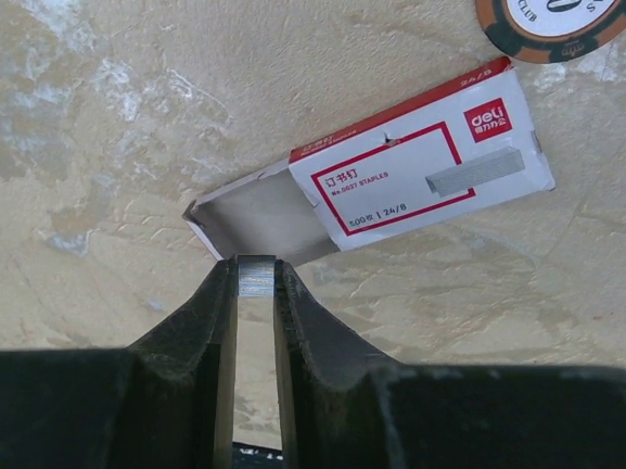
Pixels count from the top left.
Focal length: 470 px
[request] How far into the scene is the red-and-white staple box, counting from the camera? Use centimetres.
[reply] It's 14.1cm away.
